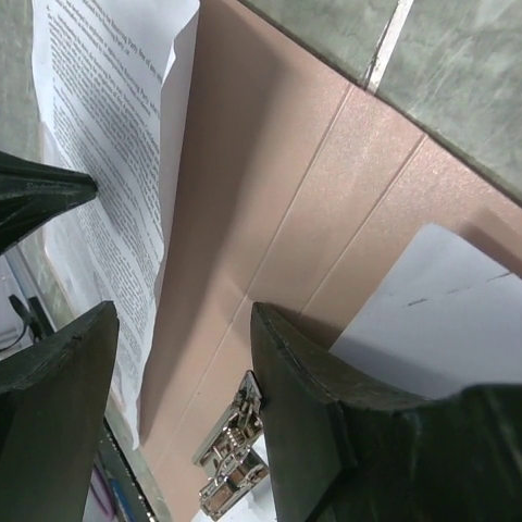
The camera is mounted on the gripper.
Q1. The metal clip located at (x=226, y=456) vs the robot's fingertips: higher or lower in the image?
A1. lower

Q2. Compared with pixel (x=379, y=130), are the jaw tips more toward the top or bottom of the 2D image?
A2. bottom

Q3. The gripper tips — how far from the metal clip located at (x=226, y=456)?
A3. 6.7 cm

